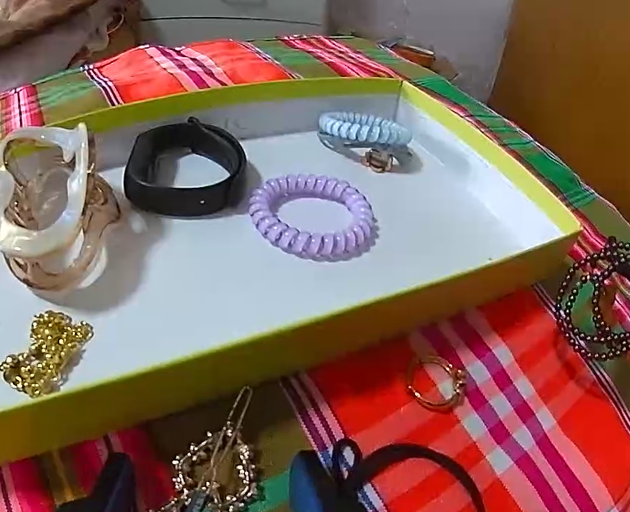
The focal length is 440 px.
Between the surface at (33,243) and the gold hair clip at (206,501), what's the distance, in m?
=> approx 0.096 m
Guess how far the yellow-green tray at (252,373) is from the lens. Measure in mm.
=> The depth is 121 mm.
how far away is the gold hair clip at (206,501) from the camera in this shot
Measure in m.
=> That's 0.105 m.
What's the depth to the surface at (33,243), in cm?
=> Roughly 11.9 cm.
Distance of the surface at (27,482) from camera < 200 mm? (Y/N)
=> Y.
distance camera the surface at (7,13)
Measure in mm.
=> Maybe 648 mm.
